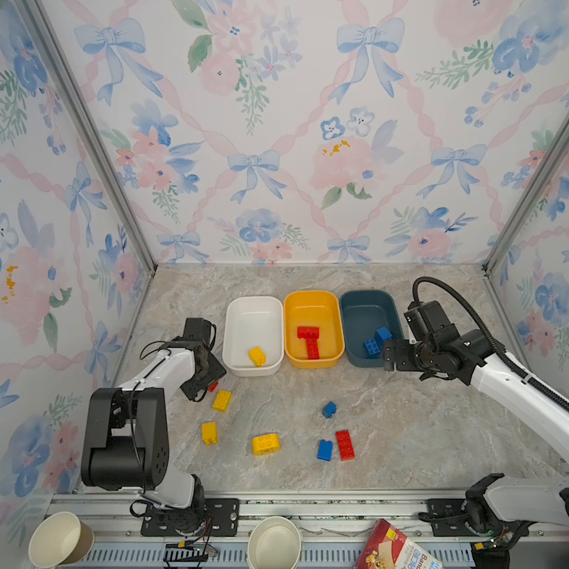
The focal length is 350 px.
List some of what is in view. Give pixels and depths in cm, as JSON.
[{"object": "large yellow lego brick", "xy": [265, 444], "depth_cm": 82.0}, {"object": "red lego brick", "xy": [303, 332], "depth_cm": 103.3}, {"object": "yellow lego brick", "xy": [209, 431], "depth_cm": 85.7}, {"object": "blue lego brick", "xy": [324, 452], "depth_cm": 83.6}, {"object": "small blue lego brick", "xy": [331, 408], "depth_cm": 89.3}]
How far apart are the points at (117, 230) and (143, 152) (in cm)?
26.1
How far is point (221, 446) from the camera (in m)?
0.851
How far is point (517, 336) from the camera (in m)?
1.113
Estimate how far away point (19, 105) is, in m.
0.686
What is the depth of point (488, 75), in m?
0.816
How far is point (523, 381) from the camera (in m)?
0.500
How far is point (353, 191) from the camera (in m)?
1.054
